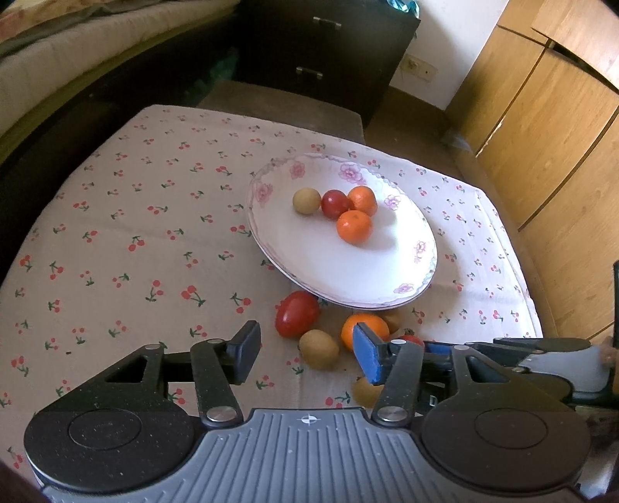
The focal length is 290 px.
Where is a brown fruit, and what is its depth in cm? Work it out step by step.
Location: (306, 200)
Opposite edges: (292, 201), (320, 201)
Size in pixels = 320 - 292 = 28 px
True size: about 2.7 cm
Depth = focal length * true size / size in pixels = 290 * 2.7 / 28 = 28.0 cm
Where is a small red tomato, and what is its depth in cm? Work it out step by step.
Location: (334, 203)
Opposite edges: (322, 212), (345, 195)
Size in pixels = sqrt((345 - 322)^2 + (212 - 195)^2) = 29 px
True size: about 2.8 cm
Depth = focal length * true size / size in pixels = 290 * 2.8 / 29 = 28.0 cm
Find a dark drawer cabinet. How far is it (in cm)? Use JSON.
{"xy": [320, 46], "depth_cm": 75.9}
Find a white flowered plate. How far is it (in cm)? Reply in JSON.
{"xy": [348, 271], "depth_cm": 25.5}
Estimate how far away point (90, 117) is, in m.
0.245
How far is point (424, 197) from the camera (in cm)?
37.5
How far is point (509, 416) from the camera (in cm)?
5.0
